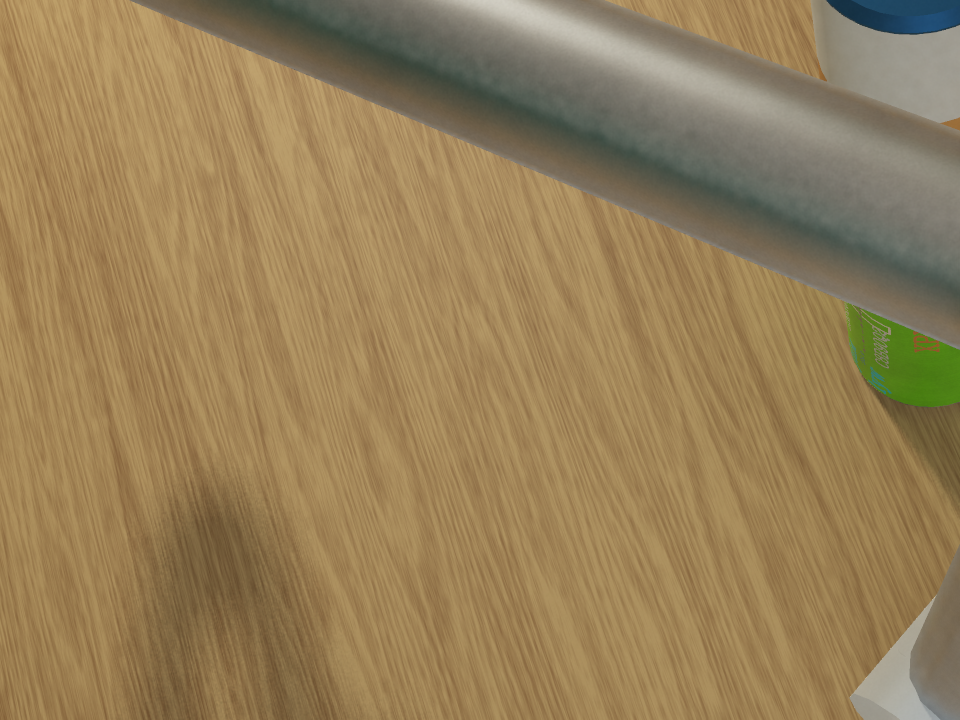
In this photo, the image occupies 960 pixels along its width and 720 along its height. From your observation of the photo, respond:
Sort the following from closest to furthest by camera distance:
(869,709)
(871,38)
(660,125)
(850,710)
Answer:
1. (660,125)
2. (871,38)
3. (869,709)
4. (850,710)

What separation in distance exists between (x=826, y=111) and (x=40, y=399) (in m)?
0.71

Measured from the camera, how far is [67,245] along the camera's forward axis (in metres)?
1.19

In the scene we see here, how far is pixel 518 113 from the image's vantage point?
551 mm

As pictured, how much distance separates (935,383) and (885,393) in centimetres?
3.4

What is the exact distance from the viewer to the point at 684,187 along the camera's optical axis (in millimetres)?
527

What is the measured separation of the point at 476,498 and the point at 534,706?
105 millimetres

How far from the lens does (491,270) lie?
1.13 meters

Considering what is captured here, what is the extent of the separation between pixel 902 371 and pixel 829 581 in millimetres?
100

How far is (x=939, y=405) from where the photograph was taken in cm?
105.2

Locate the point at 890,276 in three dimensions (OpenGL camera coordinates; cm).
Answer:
(8.9, 1.8, -50.1)

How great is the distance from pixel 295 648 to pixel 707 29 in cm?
37.3

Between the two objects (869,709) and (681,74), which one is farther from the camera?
(869,709)

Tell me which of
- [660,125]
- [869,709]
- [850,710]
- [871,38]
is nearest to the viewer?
[660,125]

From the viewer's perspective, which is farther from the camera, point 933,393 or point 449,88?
point 933,393

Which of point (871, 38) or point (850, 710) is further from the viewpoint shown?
point (850, 710)

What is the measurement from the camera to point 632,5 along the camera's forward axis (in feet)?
3.86

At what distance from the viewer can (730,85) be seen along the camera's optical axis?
1.720ft

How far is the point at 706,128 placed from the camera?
20.55 inches

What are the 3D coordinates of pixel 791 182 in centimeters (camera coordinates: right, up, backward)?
(6.9, 3.9, -51.0)

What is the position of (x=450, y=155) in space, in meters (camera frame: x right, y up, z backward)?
(-0.015, 0.103, -1.163)

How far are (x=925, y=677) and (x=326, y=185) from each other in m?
0.47

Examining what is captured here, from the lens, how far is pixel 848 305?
3.321 ft
